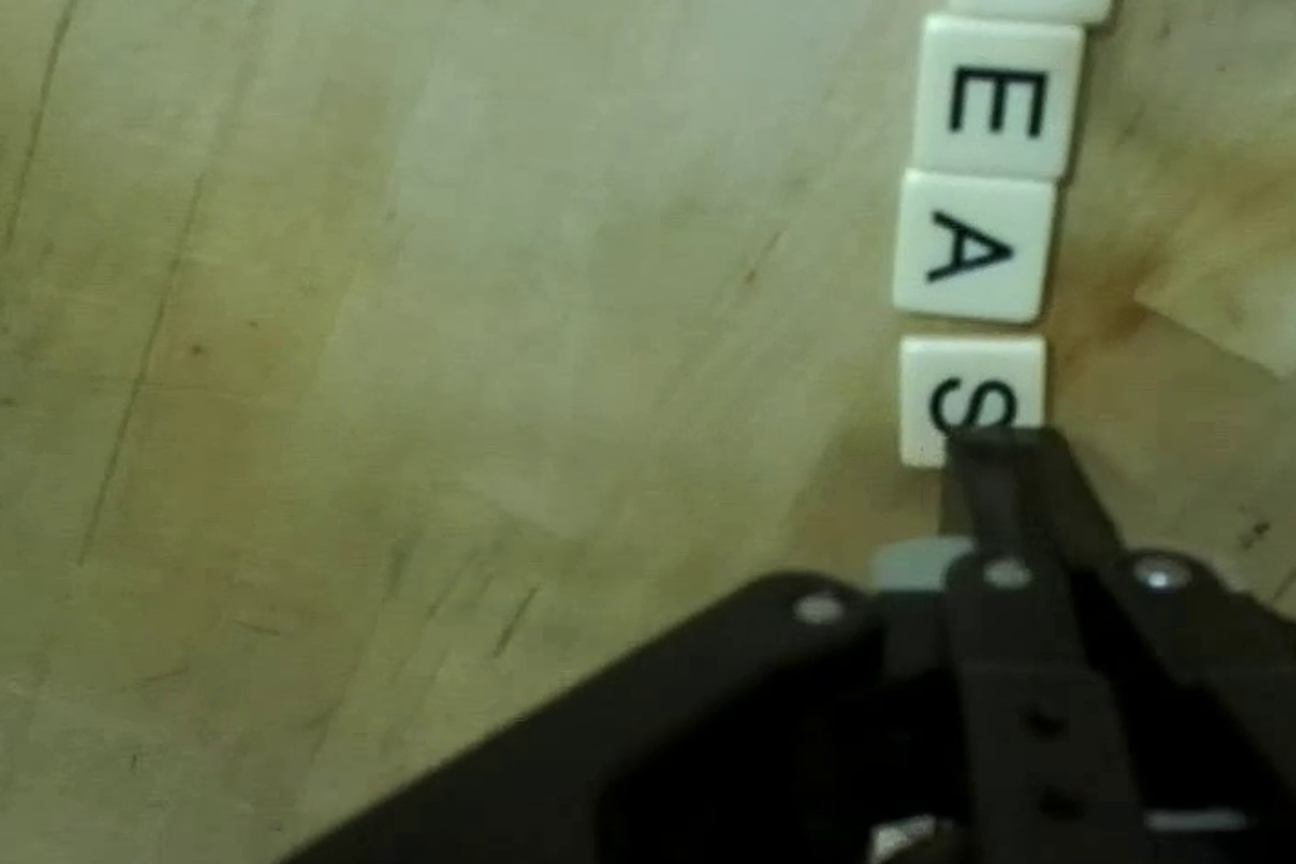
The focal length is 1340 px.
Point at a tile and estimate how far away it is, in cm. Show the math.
Position in the image: (995, 64)
Edge pixels: (918, 91), (1075, 105)
Apparent span = √((1075 - 918)² + (105 - 91)²) = 158 px
Actual span ≈ 1.9 cm
Distance from the camera = focal length · actual span / apparent span = 1340 · 1.9 / 158 = 16.1 cm
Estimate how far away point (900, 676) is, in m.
0.12
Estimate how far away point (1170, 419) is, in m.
0.18
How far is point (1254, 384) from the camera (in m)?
0.18
